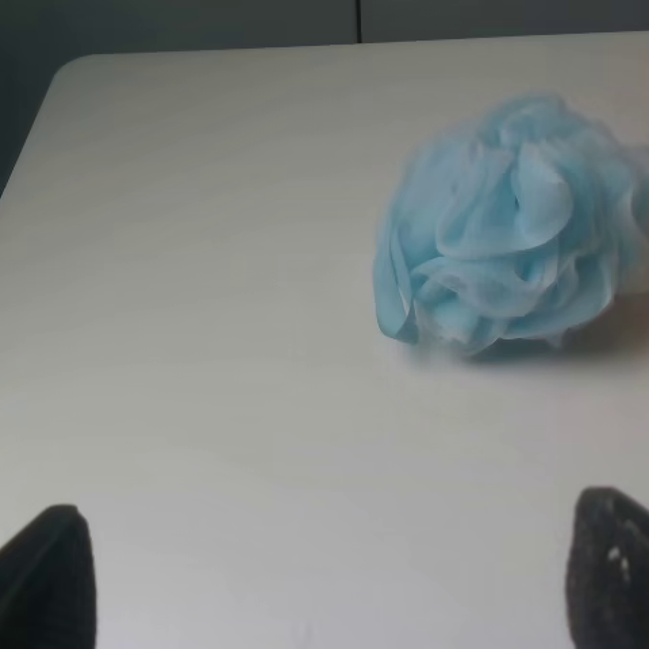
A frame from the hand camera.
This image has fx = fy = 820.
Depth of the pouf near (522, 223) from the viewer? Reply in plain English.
Roughly 38.9 centimetres from the viewpoint.
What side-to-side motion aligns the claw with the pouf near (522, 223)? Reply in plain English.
I'd say 10.6 centimetres right.
